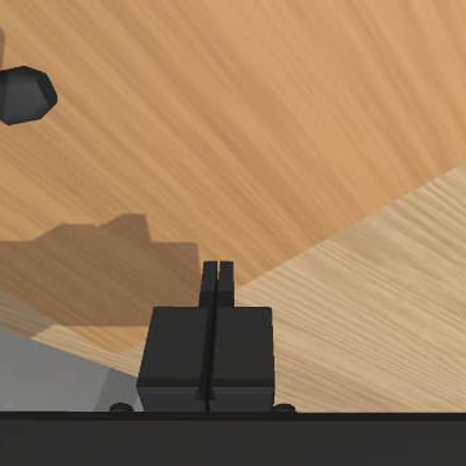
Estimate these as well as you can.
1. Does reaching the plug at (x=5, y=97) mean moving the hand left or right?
Left.
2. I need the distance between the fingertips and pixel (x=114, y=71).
Around 8.4 cm.
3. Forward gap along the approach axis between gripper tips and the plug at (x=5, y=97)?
Around 4.6 cm.
